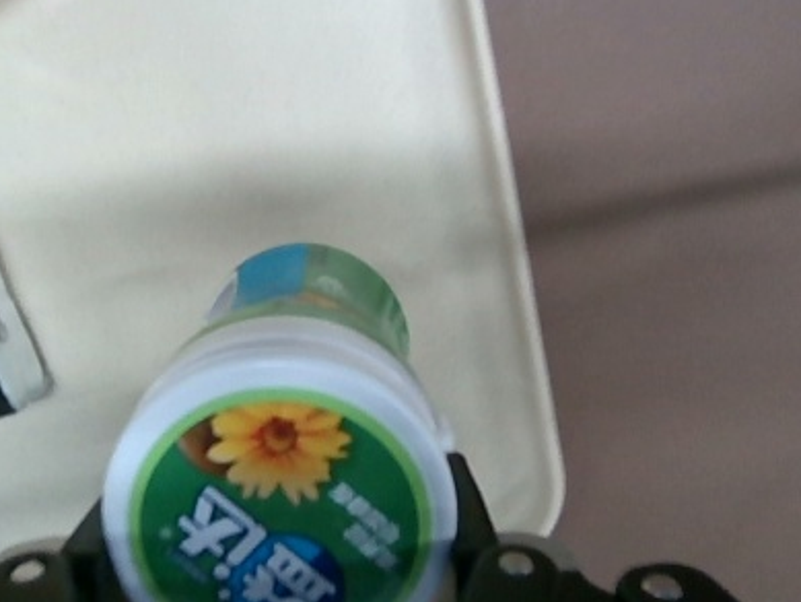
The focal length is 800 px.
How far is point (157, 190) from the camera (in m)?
0.233
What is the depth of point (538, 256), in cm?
23.6
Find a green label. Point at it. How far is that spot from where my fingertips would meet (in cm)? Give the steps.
Where the fingertips would meet: at (303, 484), depth ~ 15.5 cm
Green label: at (283, 514), depth ~ 11.8 cm
Ahead = object depth - fingertip depth = 11.8 - 15.5 = -3.7 cm
Right of the fingertips ~ -0.1 cm
Down from the fingertips ~ -0.8 cm
Straight-line distance = sqrt(ahead**2 + right**2 + down**2) = sqrt((-3.7)**2 + (-0.1)**2 + (-0.8)**2) = 3.8 cm
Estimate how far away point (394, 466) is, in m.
0.117
